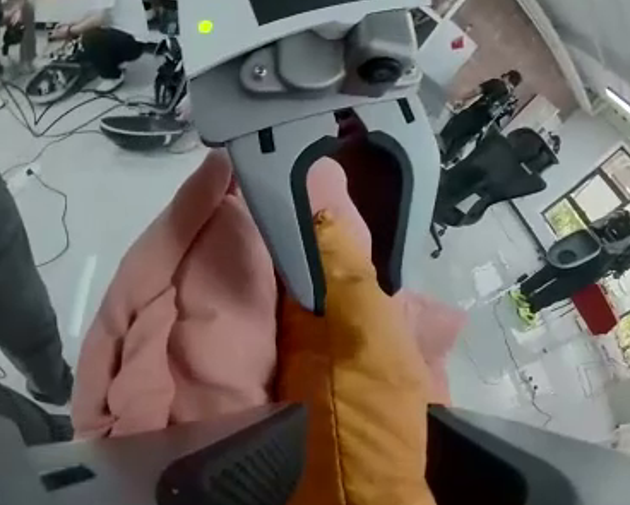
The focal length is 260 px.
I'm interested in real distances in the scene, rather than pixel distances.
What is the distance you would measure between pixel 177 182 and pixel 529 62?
4617 mm

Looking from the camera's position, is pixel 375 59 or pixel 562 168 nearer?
pixel 375 59

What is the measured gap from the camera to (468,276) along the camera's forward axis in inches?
81.36

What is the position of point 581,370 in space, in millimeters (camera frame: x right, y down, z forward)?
(3203, 1399, 1907)

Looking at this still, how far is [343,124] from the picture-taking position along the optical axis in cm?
11.9

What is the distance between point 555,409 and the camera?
4.579 ft

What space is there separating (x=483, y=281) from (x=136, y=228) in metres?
2.62

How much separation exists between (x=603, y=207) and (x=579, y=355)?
2.73 m

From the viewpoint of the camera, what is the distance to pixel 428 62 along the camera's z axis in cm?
240.5

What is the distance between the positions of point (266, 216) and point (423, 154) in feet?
0.27

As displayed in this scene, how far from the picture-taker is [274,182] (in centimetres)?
10.9

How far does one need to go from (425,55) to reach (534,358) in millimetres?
3349

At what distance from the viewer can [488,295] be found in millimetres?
2010

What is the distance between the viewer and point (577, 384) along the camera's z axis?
1.73 meters

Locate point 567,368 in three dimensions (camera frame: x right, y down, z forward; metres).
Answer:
(2.728, 1.243, 1.809)

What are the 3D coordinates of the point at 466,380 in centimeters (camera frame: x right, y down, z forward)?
(94.3, 81.6, 132.9)

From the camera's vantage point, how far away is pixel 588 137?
9.354 feet

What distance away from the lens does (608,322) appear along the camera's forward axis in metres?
1.28

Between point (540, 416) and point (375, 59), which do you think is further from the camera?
point (540, 416)

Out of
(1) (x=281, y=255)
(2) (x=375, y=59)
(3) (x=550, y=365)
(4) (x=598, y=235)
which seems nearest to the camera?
(2) (x=375, y=59)

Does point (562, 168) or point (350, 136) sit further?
point (562, 168)

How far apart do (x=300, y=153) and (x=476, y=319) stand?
2.15 metres

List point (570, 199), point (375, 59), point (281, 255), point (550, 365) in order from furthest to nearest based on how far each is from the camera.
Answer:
point (570, 199) > point (550, 365) > point (281, 255) > point (375, 59)
